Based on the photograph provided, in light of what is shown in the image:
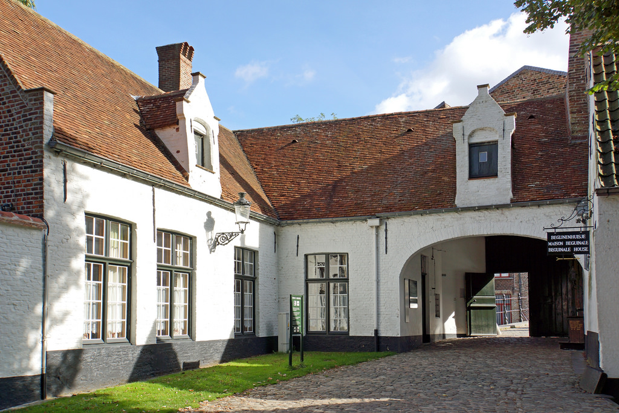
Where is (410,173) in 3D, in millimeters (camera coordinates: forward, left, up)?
(15844, -2576, 851)

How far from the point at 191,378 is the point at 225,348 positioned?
3.17 m

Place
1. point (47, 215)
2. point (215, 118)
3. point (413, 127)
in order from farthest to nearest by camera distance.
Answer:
1. point (413, 127)
2. point (215, 118)
3. point (47, 215)

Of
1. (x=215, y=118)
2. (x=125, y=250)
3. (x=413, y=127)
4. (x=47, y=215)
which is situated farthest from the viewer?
(x=413, y=127)

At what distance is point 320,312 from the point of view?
51.6ft

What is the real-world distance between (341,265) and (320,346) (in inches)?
81.2

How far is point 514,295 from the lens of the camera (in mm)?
33781

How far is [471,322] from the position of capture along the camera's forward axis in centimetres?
2195

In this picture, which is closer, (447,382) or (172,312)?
(447,382)

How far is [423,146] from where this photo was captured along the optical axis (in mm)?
16422

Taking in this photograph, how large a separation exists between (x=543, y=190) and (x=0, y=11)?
37.9ft

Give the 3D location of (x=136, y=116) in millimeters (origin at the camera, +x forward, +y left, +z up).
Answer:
(12820, 3574, 1865)

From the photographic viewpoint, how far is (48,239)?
8.54 metres

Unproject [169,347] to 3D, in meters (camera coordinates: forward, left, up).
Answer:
(11.15, 2.52, -2.55)

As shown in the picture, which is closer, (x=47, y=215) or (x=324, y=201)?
(x=47, y=215)

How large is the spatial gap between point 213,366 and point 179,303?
1408 millimetres

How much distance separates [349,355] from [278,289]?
121 inches

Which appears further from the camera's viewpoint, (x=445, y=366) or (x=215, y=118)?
(x=215, y=118)

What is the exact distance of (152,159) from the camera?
456 inches

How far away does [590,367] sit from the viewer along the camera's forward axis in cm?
945

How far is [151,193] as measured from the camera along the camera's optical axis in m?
11.0

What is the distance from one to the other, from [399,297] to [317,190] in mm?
3649

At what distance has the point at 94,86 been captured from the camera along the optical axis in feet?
39.9
